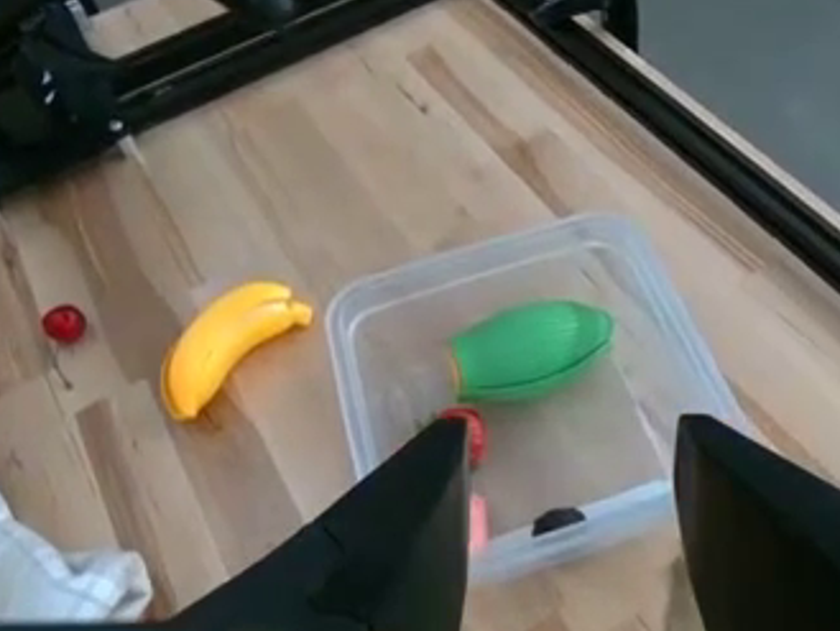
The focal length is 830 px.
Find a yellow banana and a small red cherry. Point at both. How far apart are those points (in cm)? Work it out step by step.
Yellow banana: at (259, 310), depth ≈ 48.3 cm
Small red cherry: at (65, 323), depth ≈ 49.7 cm
Offset in the image plane ≈ 12.2 cm
Depth offset = 49.7 - 48.3 = 1.4 cm
Distance = √(offset in the image plane² + depth offset²) = √(12.2² + 1.4²) = 12.3 cm
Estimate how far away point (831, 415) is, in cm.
43.2
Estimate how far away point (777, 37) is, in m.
1.975
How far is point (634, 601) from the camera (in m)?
0.385
